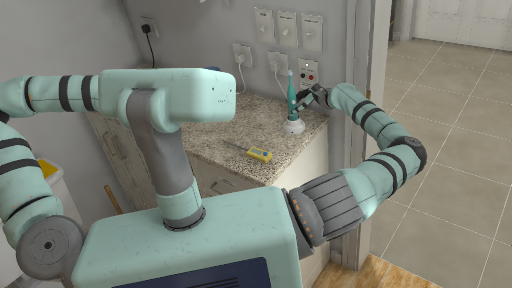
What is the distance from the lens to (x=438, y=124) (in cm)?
253.4

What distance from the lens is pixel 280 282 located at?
0.57 m

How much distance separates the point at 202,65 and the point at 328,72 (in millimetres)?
603

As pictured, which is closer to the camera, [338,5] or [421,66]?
[338,5]

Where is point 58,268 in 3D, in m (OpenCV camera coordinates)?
(-0.309, 0.195, 0.594)

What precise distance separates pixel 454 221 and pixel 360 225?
677 mm

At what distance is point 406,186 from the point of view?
215.1 centimetres

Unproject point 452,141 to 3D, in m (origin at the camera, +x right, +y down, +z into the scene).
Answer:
(1.238, -0.016, 2.389)

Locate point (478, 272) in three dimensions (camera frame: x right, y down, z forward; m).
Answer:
(1.000, 0.577, 1.704)

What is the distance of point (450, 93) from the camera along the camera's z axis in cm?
278.8

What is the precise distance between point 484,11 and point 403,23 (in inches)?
24.60

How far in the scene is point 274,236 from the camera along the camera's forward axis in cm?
53.7

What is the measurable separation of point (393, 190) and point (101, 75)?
0.56 meters

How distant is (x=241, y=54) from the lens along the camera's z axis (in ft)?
4.54

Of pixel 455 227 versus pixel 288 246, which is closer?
pixel 288 246

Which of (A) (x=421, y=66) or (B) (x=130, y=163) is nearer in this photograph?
(B) (x=130, y=163)

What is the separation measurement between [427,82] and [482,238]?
146.6 centimetres

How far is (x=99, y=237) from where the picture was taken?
59.0 centimetres

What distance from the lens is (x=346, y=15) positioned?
107.1cm

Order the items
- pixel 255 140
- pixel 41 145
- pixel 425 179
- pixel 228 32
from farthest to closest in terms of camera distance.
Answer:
pixel 425 179 → pixel 41 145 → pixel 228 32 → pixel 255 140

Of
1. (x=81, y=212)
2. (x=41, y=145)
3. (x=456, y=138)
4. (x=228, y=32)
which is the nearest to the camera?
(x=228, y=32)

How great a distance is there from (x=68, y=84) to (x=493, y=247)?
192.4 cm

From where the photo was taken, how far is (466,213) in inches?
77.04
